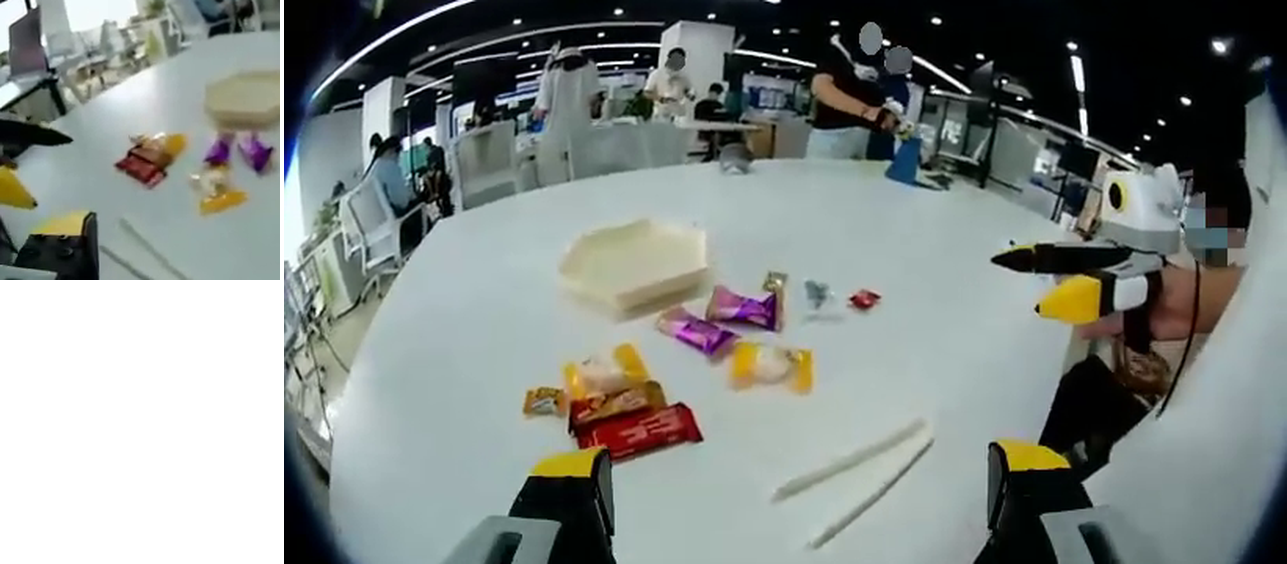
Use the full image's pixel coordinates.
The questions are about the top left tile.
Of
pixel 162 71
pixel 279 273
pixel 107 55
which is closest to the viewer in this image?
pixel 279 273

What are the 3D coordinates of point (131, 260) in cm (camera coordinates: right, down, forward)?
(-1.8, 13.1, 27.9)

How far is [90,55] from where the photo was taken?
365.5cm

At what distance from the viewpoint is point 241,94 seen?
523 mm

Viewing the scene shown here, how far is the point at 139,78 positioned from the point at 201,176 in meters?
0.647

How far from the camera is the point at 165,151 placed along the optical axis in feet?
1.407

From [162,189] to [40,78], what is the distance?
70.0 centimetres

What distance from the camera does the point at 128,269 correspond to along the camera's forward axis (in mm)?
270

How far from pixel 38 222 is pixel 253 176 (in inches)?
12.81

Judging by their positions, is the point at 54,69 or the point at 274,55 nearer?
the point at 274,55

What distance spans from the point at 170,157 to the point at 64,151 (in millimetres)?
270

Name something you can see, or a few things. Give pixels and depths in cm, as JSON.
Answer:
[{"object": "container", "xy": [259, 96], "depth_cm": 49.2}]

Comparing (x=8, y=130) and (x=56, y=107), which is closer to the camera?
(x=8, y=130)

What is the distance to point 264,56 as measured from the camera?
0.733 m

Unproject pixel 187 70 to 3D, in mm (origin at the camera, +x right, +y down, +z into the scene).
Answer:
(148, -219, 825)

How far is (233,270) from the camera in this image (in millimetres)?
223

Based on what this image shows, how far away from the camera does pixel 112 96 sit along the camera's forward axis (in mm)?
833

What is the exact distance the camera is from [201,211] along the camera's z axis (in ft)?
1.000
